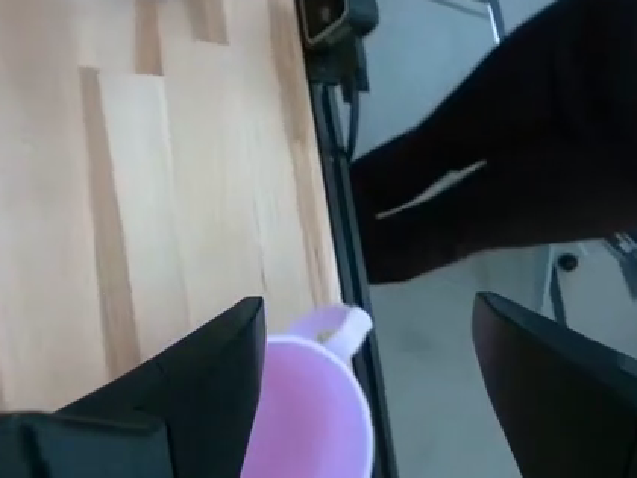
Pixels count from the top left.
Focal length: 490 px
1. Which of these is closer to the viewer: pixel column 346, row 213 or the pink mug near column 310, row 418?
The pink mug near column 310, row 418
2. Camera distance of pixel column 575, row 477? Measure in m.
About 0.070 meters
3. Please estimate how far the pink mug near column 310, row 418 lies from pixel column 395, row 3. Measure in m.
About 1.582 meters
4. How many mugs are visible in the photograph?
There is one mug visible.
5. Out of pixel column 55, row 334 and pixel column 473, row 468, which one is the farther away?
Pixel column 473, row 468
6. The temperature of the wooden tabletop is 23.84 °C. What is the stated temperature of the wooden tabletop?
23.84 °C
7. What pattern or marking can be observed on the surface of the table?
Wood grain in parallel strips
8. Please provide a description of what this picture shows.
The picture shows a pink mug between the dark jaws of a gripper at the edge of a light wooden tabletop, with a person in dark clothing nearby.
